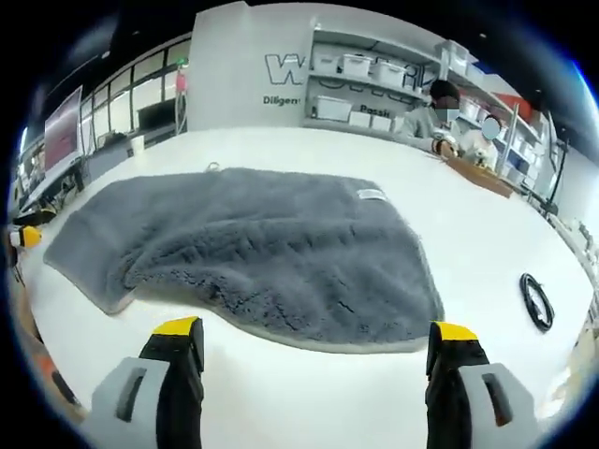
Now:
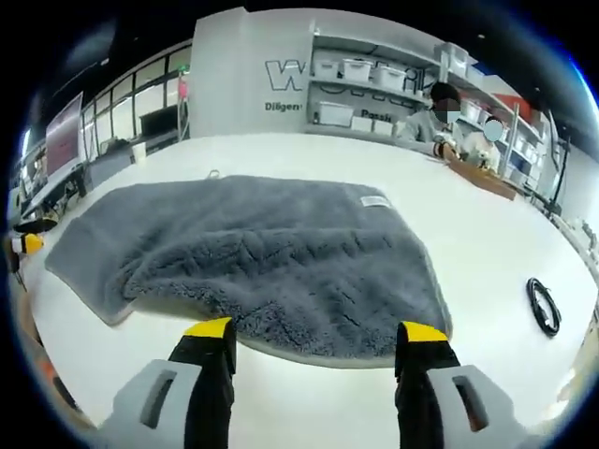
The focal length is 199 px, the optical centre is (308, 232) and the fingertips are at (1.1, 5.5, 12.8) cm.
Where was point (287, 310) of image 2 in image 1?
[285, 297]
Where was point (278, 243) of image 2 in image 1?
[277, 233]
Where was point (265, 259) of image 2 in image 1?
[264, 248]
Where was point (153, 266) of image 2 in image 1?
[157, 254]
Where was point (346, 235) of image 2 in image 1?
[343, 226]
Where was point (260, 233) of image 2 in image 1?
[261, 222]
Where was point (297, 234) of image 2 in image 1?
[296, 223]
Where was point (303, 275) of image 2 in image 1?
[301, 263]
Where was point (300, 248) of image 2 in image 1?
[299, 238]
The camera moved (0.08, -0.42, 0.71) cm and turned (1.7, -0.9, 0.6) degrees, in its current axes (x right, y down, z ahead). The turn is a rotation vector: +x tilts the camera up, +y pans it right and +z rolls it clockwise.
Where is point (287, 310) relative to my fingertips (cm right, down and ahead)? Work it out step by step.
Same point in image 1: (285, 297)
Lens distortion: small
Without the rotation = (285, 297) rotated by (-1.7, 0.9, -0.6) degrees = (289, 304)
Parallax in y = 304 - 310 = -6 px, too small to triangulate
Estimated depth ≈ 14.3 cm
Right of the camera ≈ -1.6 cm
Down from the camera ≈ 6.0 cm
From the fingertips = (right, down, depth) - fingertips = (-1.6, 6.0, 14.3) - (1.1, 5.5, 12.8) = (-2.7, 0.5, 1.5) cm
Would closing now pinch that exact spot? no
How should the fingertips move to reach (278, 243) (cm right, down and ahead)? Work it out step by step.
Same point in image 1: (277, 233)
Lens distortion: small
Without the rotation = (277, 233) rotated by (-1.7, 0.9, -0.6) degrees = (280, 239)
Parallax in y = 239 - 243 = -4 px, too small to triangulate
Estimated depth ≈ 19.0 cm
Right of the camera = (x - centre x) * depth / focal length = (278 - 308) * 19.0 / 199 = -2.9 cm
Down from the camera = (y - centre y) * depth / focal length = (243 - 232) * 19.0 / 199 = 1.1 cm
From the fingertips = (right, down, depth) - fingertips = (-2.9, 1.1, 19.0) - (1.1, 5.5, 12.8) = (-4.0, -4.4, 6.2) cm
Would closing now pinch that exact spot? no
